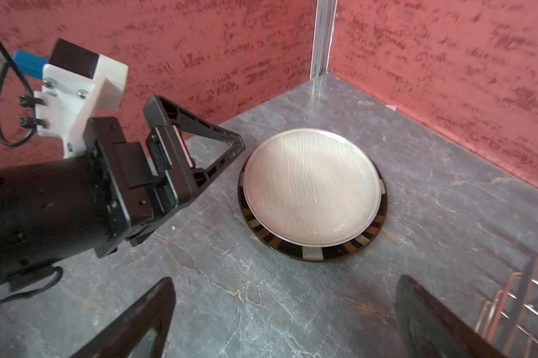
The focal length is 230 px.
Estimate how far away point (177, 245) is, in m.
0.310
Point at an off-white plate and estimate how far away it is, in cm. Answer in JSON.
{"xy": [311, 187], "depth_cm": 35.4}
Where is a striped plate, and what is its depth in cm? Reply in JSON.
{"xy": [313, 254], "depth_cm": 27.9}
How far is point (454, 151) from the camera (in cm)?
42.6
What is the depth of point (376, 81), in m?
0.544
